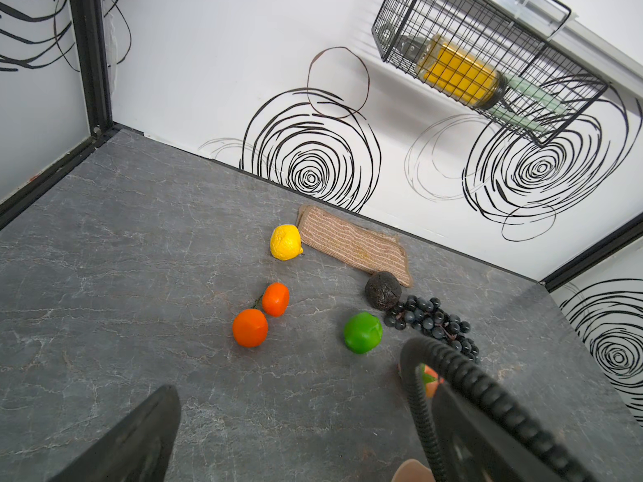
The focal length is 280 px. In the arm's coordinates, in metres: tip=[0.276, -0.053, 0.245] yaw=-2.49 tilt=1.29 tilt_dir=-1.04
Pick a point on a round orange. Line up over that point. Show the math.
Round orange: pixel (250, 326)
Where the gripper would land: below the picture
Offset right in the picture ≈ 0.015 m
Offset up in the picture ≈ 0.138 m
Picture right, in the arm's axes = (cos(yaw), sin(yaw)) = (cos(-2.49), sin(-2.49)) = (-0.795, -0.606)
Picture up, in the arm's axes = (-sin(yaw), cos(yaw)) = (0.606, -0.795)
Move = offset right × picture right + offset up × picture up = 0.015 × (-0.795, -0.606) + 0.138 × (0.606, -0.795) = (0.072, -0.119) m
Target = tip + move = (0.276, -0.053) + (0.072, -0.119) = (0.348, -0.172) m
Distance to move = √(0.072² + (-0.119)²) = 0.139 m
Lined up to begin with (within 0.02 m)? 0.139 ≥ 0.02, so no
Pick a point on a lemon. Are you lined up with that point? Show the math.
Lemon: pixel (286, 239)
Where the gripper would land: below the picture
Offset right in the picture ≈ 0.049 m
Offset up in the picture ≈ 0.279 m
Picture right, in the arm's axes = (cos(yaw), sin(yaw)) = (cos(-2.49), sin(-2.49)) = (-0.795, -0.606)
Picture up, in the arm's axes = (-sin(yaw), cos(yaw)) = (0.606, -0.795)
Move = offset right × picture right + offset up × picture up = 0.049 × (-0.795, -0.606) + 0.279 × (0.606, -0.795) = (0.130, -0.251) m
Target = tip + move = (0.276, -0.053) + (0.130, -0.251) = (0.406, -0.304) m
Distance to move = √(0.130² + (-0.251)²) = 0.283 m
Lined up (within 0.02 m)? 0.283 ≥ 0.02, so no
